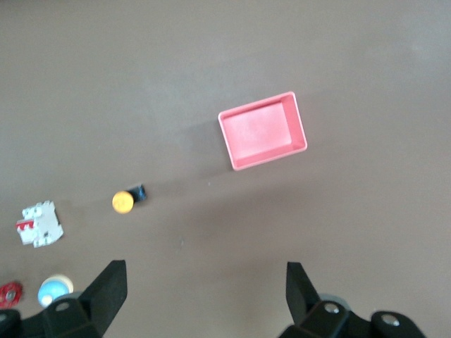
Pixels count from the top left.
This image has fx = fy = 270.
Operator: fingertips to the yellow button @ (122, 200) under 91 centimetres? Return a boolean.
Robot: True
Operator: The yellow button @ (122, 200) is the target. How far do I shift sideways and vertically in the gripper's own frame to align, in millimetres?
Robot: Left 175 millimetres, then down 33 millimetres.
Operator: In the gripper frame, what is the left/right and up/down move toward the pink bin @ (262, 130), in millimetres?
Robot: Right 87 millimetres, then up 94 millimetres.
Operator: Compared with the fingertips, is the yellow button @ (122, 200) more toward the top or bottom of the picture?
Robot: Top.
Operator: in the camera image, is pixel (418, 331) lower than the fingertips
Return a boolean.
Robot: True.
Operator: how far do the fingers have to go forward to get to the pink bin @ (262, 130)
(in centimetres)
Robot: Approx. 41.0 centimetres.
